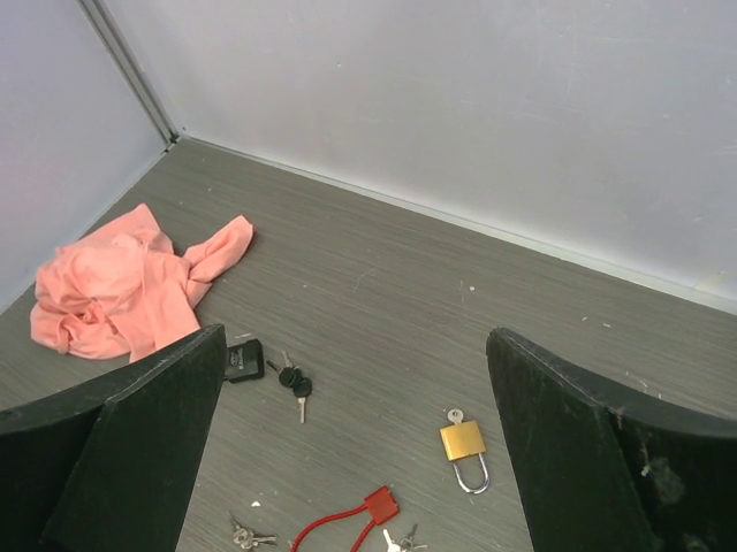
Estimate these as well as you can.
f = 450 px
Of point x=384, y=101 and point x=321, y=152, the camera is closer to point x=384, y=101.
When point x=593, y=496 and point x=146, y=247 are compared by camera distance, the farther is point x=146, y=247.
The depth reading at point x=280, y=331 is 692mm.
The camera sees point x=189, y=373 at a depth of 119mm.
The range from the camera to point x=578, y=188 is 618mm.
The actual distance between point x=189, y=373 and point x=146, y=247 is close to 682mm.
